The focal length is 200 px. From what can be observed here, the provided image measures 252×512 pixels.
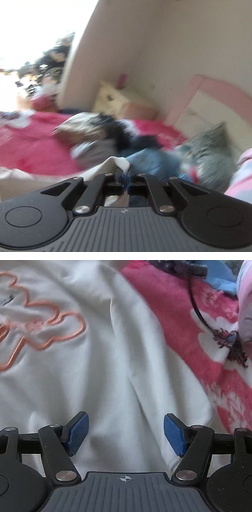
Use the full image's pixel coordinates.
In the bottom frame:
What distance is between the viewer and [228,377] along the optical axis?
301 mm

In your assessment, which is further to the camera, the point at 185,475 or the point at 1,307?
the point at 1,307

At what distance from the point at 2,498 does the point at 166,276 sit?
53.4cm

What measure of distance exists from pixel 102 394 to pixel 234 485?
153 millimetres

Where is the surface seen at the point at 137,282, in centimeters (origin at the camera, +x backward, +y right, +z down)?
(-37.5, 2.3, -20.8)

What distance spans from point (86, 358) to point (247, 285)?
415 mm

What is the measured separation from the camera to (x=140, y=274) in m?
0.408

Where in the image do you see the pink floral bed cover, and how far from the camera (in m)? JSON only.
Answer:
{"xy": [177, 299], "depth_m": 0.400}

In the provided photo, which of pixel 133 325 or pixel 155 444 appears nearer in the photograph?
pixel 155 444

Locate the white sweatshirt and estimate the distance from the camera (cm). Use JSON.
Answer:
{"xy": [77, 364], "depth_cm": 19.5}

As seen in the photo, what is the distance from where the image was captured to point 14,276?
23.4cm

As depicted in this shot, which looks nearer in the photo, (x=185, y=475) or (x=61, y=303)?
(x=185, y=475)

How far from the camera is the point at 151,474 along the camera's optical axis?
6.7 cm

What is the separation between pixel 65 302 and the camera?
233 mm

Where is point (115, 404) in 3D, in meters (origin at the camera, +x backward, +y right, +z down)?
(-0.192, -0.010, 0.017)

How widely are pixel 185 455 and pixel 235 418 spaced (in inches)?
8.44

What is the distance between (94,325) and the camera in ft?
0.766

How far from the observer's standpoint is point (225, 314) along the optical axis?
47.7 cm

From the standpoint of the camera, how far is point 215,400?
256 mm
